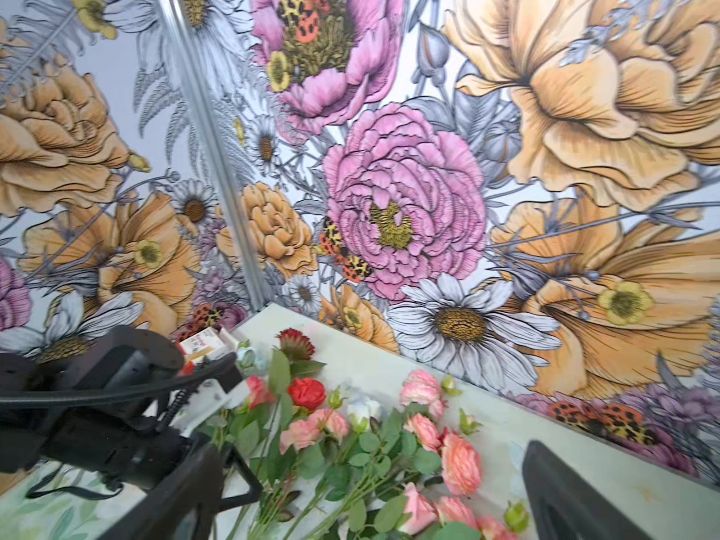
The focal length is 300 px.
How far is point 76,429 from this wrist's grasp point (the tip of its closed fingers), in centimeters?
31.5

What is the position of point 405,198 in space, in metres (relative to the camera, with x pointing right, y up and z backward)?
(0.082, 0.117, -0.539)

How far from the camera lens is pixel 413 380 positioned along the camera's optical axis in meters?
0.572

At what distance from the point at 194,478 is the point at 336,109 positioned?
22.04 inches

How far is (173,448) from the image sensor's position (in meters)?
0.318

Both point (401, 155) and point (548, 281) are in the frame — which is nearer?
point (548, 281)

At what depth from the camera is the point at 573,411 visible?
52.3 cm

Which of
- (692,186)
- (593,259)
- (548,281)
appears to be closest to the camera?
(692,186)

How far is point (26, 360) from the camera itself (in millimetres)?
279

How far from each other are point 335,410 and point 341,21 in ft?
1.976

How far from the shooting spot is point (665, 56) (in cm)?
30.0

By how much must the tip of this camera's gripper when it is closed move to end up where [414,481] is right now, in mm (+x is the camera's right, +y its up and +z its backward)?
(84, -262, -375)

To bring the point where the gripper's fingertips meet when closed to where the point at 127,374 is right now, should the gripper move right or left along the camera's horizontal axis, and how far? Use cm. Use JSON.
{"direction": "left", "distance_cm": 21.2}

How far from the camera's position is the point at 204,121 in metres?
0.726

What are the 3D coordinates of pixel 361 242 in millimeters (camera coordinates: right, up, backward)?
(4, 53, -646)

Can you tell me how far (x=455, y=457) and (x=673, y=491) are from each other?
334 mm

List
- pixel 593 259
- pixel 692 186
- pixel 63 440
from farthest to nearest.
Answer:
pixel 593 259 > pixel 692 186 > pixel 63 440

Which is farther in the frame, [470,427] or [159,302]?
[159,302]

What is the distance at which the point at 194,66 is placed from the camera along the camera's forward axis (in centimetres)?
68.1

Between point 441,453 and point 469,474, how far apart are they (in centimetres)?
5.2

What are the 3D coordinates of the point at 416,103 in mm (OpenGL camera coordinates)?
(86, 232, -461)

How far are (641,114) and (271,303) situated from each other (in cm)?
90.7

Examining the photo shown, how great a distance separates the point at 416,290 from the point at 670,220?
38.0 centimetres

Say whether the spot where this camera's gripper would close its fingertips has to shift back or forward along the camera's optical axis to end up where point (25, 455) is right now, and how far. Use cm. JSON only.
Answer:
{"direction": "forward", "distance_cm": 14.5}

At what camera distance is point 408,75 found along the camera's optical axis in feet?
1.481

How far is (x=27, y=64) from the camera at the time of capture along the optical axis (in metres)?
0.511

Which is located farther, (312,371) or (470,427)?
(312,371)
